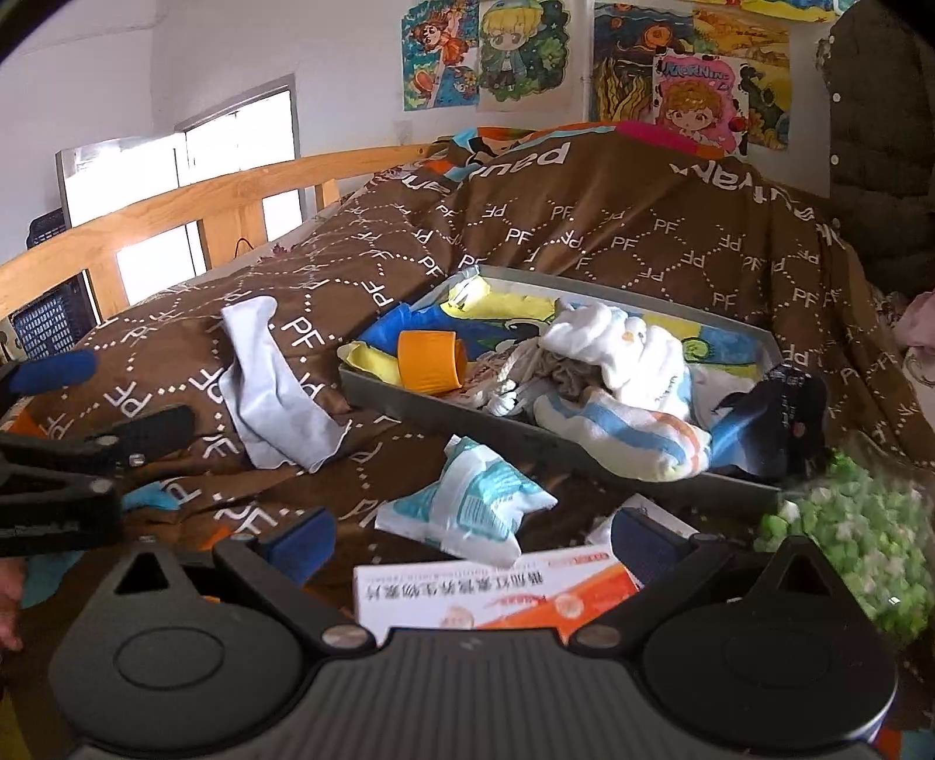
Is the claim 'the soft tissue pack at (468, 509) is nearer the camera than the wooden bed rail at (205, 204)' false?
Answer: No.
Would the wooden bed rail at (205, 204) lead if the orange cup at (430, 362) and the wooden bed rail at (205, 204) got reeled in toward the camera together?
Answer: No.
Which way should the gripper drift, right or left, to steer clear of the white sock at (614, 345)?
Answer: Left.
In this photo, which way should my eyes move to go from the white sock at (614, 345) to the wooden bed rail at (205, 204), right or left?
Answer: Left.
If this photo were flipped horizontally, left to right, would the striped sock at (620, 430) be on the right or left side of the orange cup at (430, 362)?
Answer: Left.
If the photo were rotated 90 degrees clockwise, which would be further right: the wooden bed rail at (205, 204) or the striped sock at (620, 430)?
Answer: The wooden bed rail.
